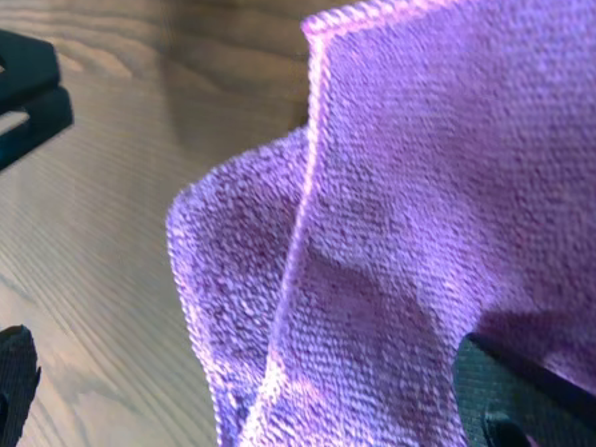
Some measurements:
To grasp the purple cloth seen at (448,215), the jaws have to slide right.
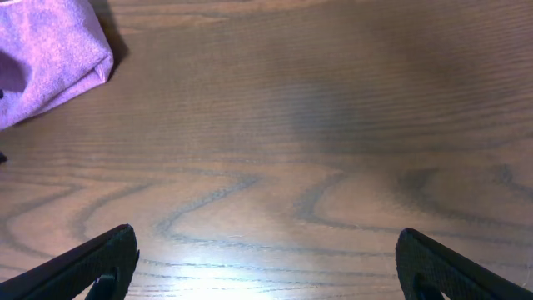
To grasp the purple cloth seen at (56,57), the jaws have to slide left.
